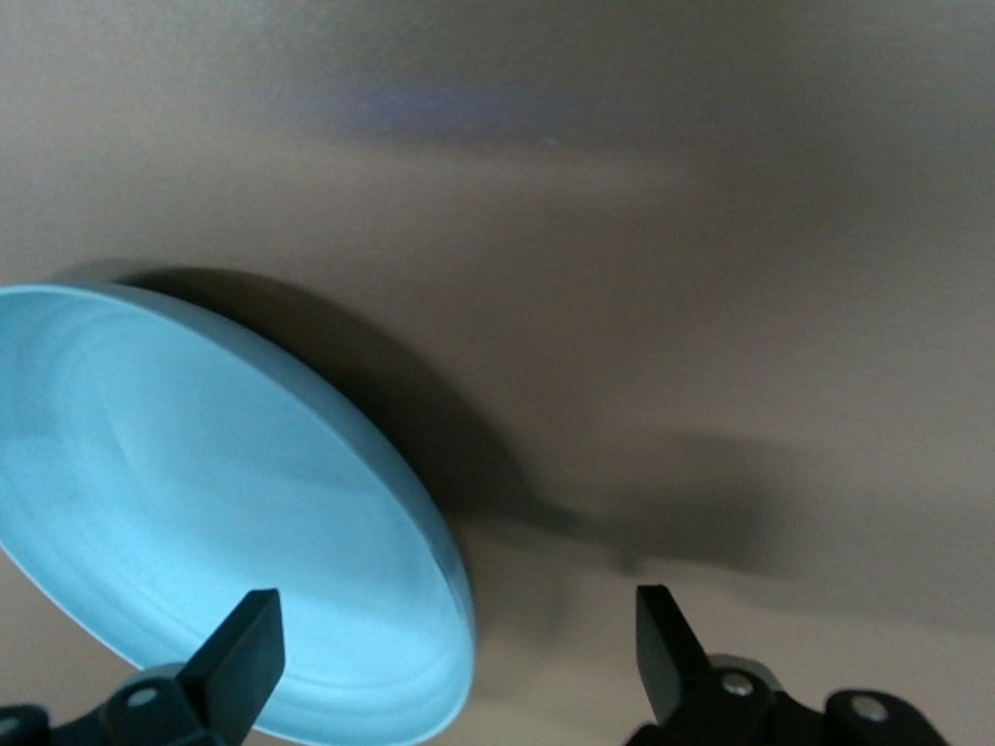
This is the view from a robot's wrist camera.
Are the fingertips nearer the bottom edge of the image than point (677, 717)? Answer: No.
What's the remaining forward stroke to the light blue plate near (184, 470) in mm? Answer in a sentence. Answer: The approach depth from the fingertips to the light blue plate is about 45 millimeters.
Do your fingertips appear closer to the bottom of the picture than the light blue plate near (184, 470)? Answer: Yes.
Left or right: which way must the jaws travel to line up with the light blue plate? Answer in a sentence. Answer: The light blue plate is positioned to the gripper's left.
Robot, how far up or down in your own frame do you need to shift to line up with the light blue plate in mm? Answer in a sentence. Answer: In the end effector frame, the vertical misalignment between the approach axis and the light blue plate is 22 millimeters up.
